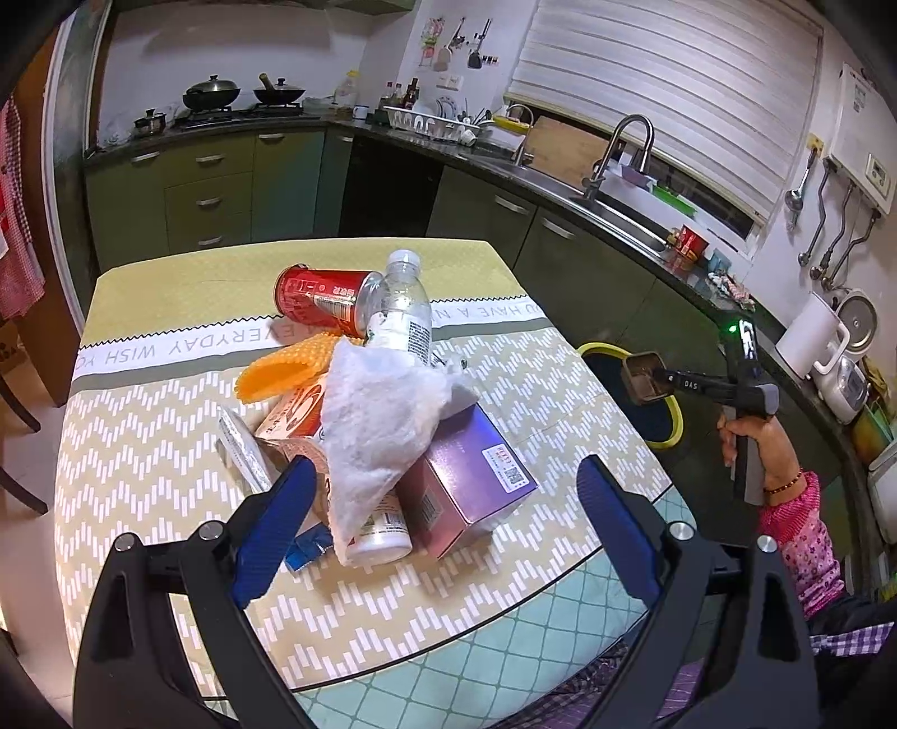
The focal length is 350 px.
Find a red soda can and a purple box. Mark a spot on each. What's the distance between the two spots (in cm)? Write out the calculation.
Red soda can: at (334, 299), depth ~ 28.5 cm
Purple box: at (468, 481), depth ~ 18.4 cm
Difference in the image plane ~ 16.3 cm
Depth difference = 28.5 - 18.4 = 10.1 cm
Total distance = sqrt(difference in the image plane**2 + depth difference**2) = sqrt(16.3**2 + 10.1**2) = 19.2 cm
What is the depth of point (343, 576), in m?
0.19
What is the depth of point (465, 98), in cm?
142.2
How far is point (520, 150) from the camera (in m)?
1.28
